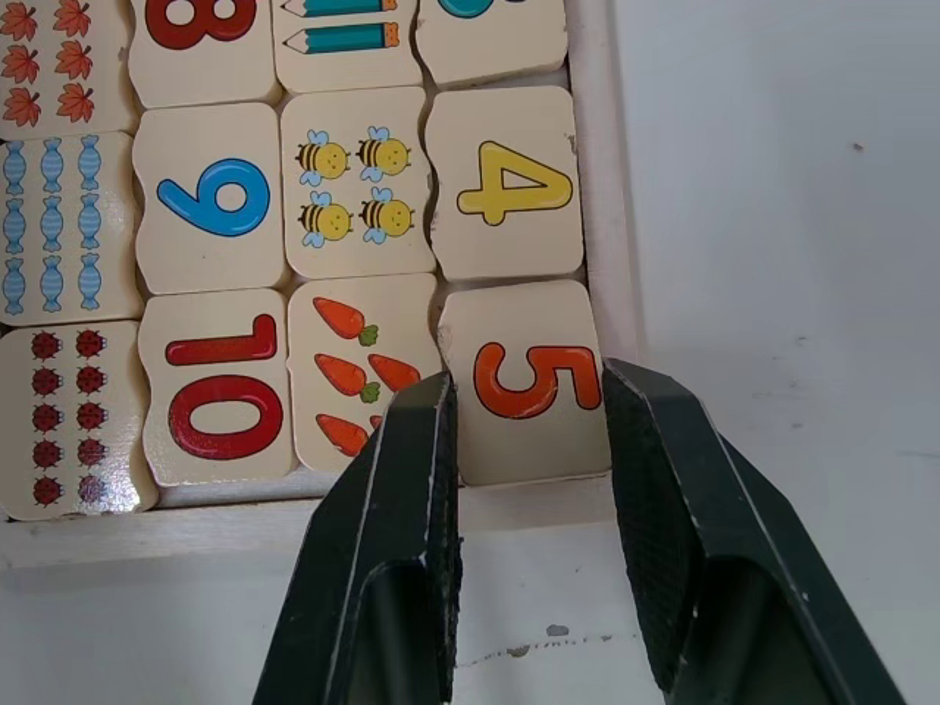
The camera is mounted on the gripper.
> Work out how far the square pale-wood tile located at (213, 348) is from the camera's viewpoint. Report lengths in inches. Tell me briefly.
The camera sees the square pale-wood tile located at (213, 348) at a depth of 4.2 in.
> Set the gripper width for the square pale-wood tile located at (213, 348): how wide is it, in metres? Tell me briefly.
The square pale-wood tile located at (213, 348) is roughly 0.025 m across.
